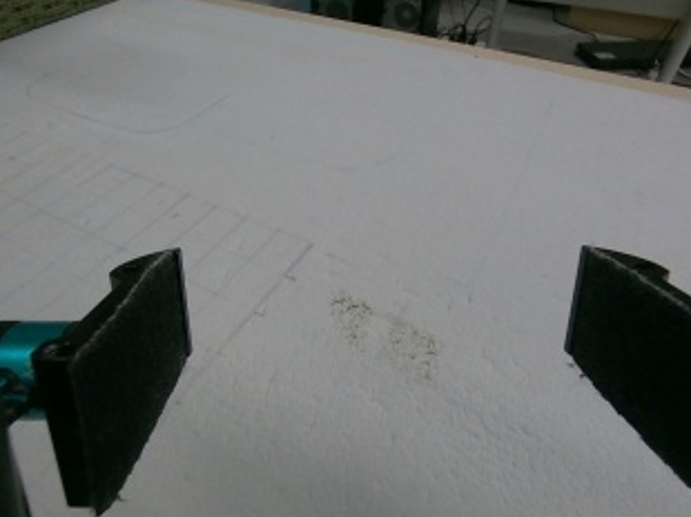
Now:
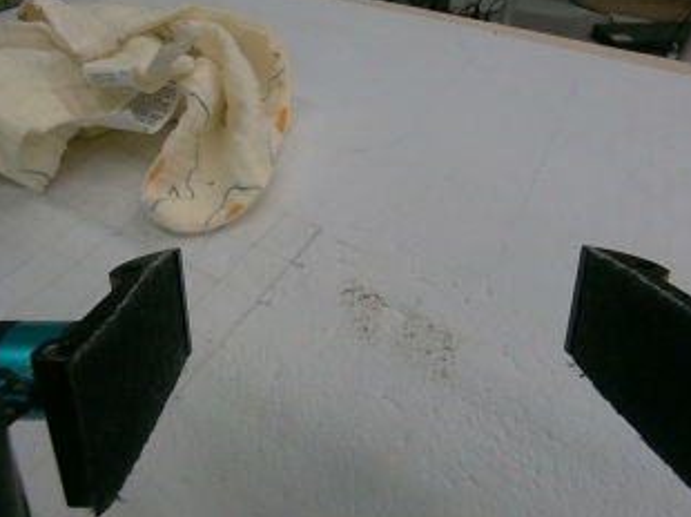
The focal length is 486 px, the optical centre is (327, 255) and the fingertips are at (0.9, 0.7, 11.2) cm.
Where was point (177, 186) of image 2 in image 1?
[175, 205]
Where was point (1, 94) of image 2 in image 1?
[9, 121]
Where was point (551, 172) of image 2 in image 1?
[529, 188]
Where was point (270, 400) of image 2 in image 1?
[266, 403]
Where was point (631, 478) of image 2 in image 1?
[600, 468]
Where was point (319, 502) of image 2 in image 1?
[312, 495]
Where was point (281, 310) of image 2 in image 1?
[275, 320]
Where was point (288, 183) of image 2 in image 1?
[281, 202]
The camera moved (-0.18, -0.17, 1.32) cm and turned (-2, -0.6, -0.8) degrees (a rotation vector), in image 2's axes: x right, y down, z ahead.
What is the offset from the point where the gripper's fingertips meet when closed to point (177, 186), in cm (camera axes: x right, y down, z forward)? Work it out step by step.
In image 1: (175, 205)
Lens distortion: small
Corrected for the turn = (175, 205) rotated by (2, 0.6, 0.8) degrees = (181, 186)
Shift in x = 181 - 177 = 4 px, too small to triangulate
Estimated depth ≈ 22.1 cm
Right of the camera = (x - centre x) * depth / focal length = (177 - 327) * 22.1 / 486 = -6.8 cm
Down from the camera = (y - centre y) * depth / focal length = (186 - 255) * 22.1 / 486 = -3.1 cm
From the fingertips = (right, down, depth) - fingertips = (-6.8, -3.1, 22.1) - (0.9, 0.7, 11.2) = (-7.7, -3.8, 10.9) cm
Would closing now pinch that exact spot? no
